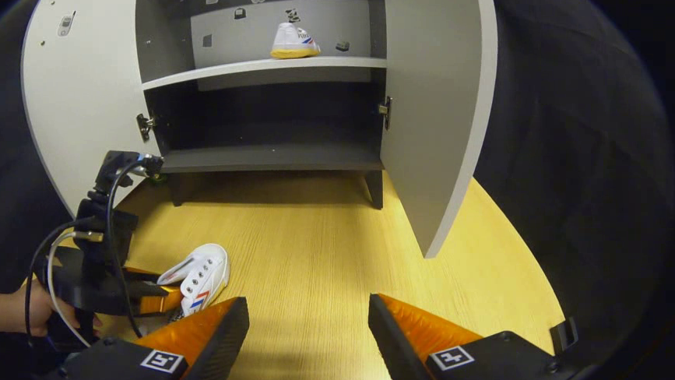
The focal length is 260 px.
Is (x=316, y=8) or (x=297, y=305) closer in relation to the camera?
(x=297, y=305)

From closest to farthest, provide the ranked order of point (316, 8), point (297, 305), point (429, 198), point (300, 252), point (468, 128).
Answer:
point (468, 128) < point (429, 198) < point (297, 305) < point (300, 252) < point (316, 8)

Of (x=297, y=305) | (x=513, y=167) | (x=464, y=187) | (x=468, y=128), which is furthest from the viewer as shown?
(x=513, y=167)

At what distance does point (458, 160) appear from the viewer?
19.1 cm

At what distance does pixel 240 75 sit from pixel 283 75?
0.126 m

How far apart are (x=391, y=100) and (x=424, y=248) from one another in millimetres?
245

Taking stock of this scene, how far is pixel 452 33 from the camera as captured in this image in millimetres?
154

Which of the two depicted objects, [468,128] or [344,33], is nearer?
[468,128]

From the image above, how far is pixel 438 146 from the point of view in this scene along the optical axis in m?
0.227

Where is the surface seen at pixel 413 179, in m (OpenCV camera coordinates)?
(0.094, -0.015, 0.299)

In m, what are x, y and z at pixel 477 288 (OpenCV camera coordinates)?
(0.243, 0.184, 0.338)

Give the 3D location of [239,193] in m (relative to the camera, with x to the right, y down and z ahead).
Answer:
(-0.229, 0.009, 0.549)

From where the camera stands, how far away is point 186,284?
24.8 centimetres

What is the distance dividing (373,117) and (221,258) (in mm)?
444

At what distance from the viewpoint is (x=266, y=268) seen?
37.1cm

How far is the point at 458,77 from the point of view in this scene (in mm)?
170

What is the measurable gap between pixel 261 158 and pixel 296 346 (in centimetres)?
36.5

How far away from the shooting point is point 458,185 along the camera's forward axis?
0.654ft

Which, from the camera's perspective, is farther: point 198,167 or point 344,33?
point 344,33

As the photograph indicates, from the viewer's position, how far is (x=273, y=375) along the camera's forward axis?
0.214 m

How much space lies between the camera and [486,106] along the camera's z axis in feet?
0.500

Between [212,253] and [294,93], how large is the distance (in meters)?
0.520

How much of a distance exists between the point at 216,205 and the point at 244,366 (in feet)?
1.283
